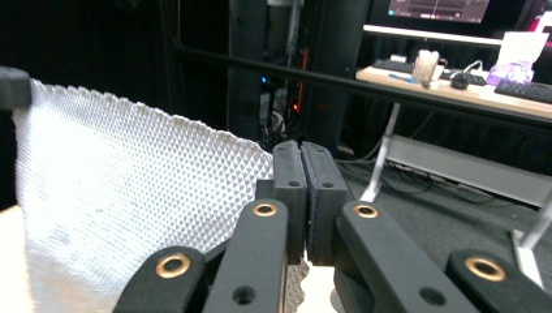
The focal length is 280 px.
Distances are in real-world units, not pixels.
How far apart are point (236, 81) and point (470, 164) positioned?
1209 mm

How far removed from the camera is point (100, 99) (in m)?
0.174

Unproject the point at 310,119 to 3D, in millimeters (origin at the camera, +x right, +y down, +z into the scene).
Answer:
(241, -254, 1957)

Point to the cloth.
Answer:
[130, 189]

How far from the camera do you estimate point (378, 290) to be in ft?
0.173

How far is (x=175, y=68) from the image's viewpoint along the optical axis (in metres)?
1.372

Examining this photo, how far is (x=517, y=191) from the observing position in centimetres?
127.2

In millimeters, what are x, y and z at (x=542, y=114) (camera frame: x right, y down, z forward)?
(782, -123, 824)

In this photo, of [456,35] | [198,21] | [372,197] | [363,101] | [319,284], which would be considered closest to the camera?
[319,284]

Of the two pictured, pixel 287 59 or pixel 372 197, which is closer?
pixel 372 197

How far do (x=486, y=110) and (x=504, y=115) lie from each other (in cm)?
4.8

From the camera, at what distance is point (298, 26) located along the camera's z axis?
1848 millimetres

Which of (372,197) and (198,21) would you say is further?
(372,197)

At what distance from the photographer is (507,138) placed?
1.532 meters

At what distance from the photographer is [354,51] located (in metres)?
1.325

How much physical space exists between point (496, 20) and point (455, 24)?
5.57 inches

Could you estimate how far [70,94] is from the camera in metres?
0.182

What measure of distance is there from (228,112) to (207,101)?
0.181m
